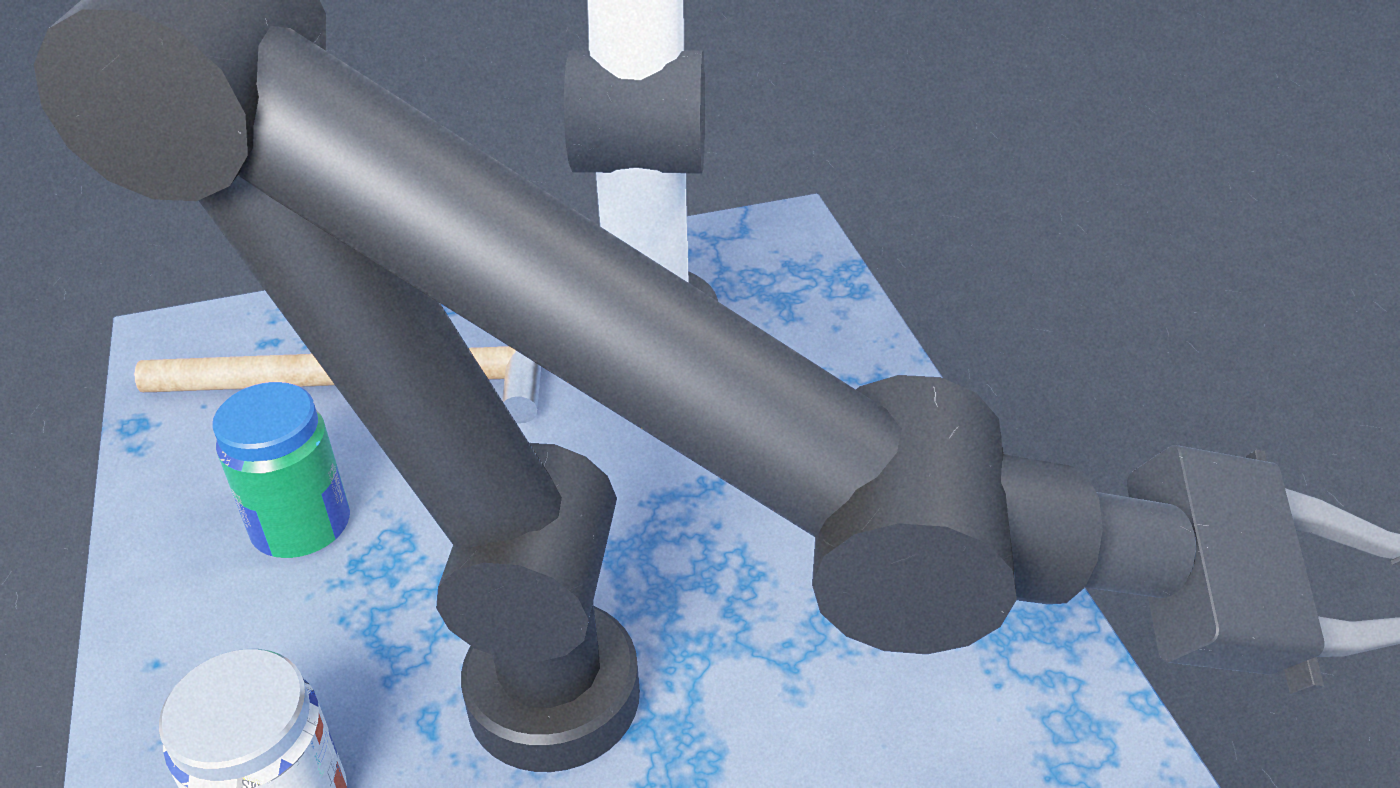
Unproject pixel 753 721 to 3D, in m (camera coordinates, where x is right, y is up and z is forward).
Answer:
(0.031, -0.191, 0.723)

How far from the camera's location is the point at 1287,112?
265.2 cm

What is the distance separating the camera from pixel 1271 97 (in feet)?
8.86

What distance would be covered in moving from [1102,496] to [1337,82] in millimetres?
2649

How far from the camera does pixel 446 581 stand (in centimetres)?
60.7

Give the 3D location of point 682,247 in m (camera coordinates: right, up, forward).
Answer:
(-0.013, 0.109, 0.921)

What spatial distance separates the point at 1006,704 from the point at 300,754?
1.297 ft

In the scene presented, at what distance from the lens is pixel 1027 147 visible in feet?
8.40

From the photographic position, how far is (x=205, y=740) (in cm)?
60.8

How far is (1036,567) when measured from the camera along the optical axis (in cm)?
49.6

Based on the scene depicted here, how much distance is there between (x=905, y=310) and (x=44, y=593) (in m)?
1.40

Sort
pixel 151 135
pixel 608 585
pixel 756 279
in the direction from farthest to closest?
pixel 756 279, pixel 608 585, pixel 151 135

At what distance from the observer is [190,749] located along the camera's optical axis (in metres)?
0.60

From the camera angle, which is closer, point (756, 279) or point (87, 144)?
point (87, 144)

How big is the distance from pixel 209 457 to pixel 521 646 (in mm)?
382

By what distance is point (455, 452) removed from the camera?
0.57 m

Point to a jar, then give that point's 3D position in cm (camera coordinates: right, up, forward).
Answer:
(281, 469), at (-25.9, -4.7, 76.7)

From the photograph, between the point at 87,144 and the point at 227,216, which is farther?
the point at 227,216
